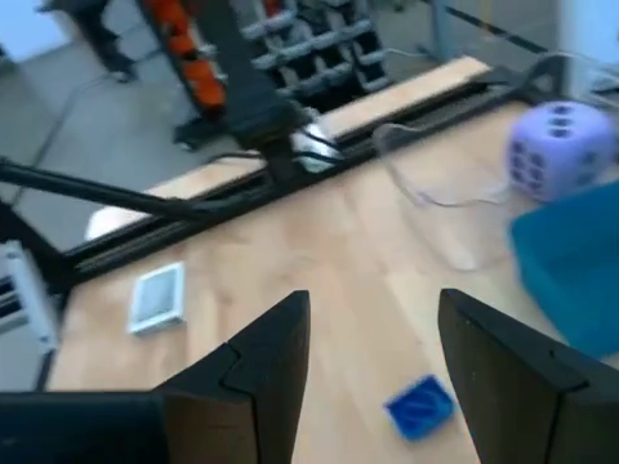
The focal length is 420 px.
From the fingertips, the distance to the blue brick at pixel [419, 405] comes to 10in.
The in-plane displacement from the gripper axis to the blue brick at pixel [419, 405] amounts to 2in to the right and 7in down.
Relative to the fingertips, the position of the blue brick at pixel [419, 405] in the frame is lower.
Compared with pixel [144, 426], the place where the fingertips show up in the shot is higher.
